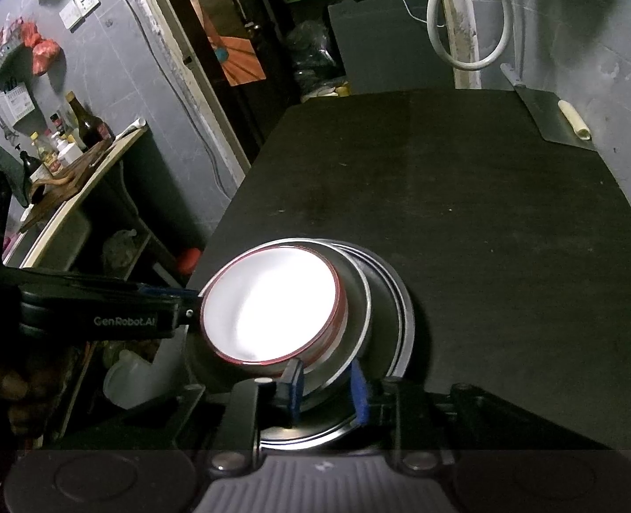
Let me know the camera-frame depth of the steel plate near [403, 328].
0.187 metres
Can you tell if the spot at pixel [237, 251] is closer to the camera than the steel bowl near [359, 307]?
No
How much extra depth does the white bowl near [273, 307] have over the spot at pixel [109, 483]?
0.138 metres
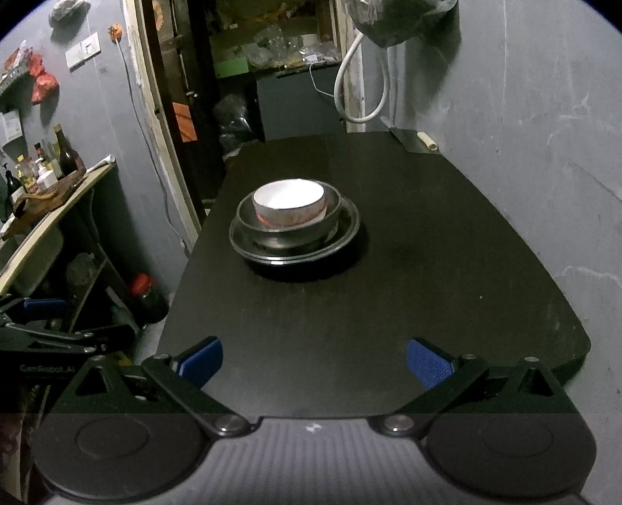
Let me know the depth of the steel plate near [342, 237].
0.325 metres
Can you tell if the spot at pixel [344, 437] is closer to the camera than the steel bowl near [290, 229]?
Yes
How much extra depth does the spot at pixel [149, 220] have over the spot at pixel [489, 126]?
0.725 metres
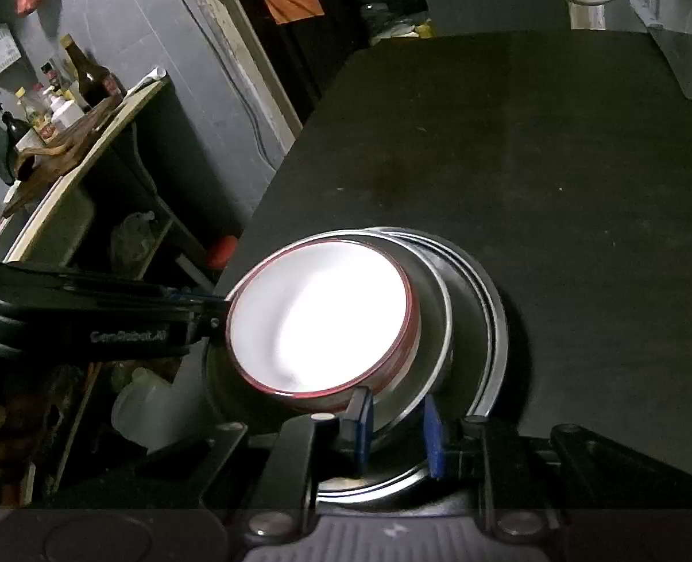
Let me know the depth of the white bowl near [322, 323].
0.178 metres
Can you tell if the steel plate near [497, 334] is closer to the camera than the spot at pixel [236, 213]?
Yes
